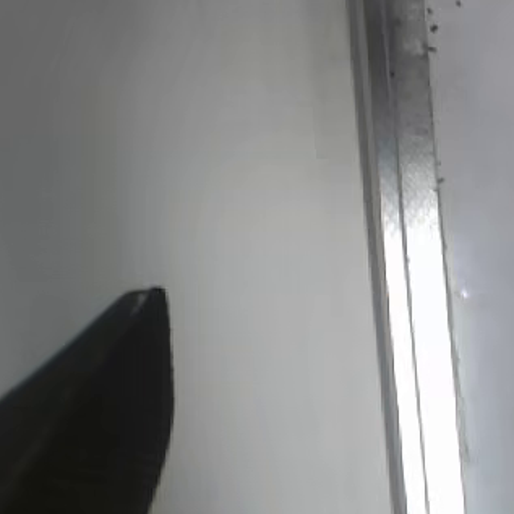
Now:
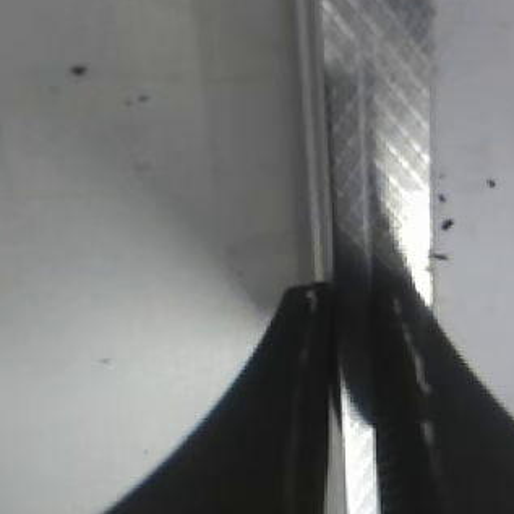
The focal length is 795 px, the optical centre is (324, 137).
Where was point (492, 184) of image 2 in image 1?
[458, 3]
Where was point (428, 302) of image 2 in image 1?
[425, 75]
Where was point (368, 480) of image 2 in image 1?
[393, 193]
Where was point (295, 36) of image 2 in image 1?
out of view
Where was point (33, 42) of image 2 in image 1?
out of view
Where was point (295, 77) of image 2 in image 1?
out of view
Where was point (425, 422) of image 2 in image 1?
on the gripper
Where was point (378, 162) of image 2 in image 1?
out of view
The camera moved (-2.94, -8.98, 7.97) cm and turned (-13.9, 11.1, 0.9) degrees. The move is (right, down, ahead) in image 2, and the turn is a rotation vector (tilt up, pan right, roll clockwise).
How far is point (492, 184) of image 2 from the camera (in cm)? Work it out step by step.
In image 1: (458, 3)
Lens distortion: small
Without the rotation = (458, 3) rotated by (13.9, -11.1, -0.9) degrees = (302, -206)
Disparity in y = -206 − 184 = -390 px
Pixels from centre = -206 − 137 = -343 px
Depth = (focal length × move down − pixels from centre × move ahead) ÷ disparity = (795 × (-8.98) − (-343) × 7.97) ÷ (-390) = (-7139.1 − (-2733.71)) ÷ (-390) = -4405.39 ÷ (-390) = 11.3 cm
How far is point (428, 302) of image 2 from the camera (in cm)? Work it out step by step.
In image 1: (425, 75)
Lens distortion: small
Without the rotation = (425, 75) rotated by (13.9, -11.1, -0.9) degrees = (268, -127)
Disparity in y = -127 − 302 = -429 px
Pixels from centre = -127 − 137 = -264 px
Depth = (focal length × move down − pixels from centre × move ahead) ÷ disparity = (795 × (-8.98) − (-264) × 7.97) ÷ (-429) = (-7139.1 − (-2104.08)) ÷ (-429) = -5035.02 ÷ (-429) = 11.7 cm
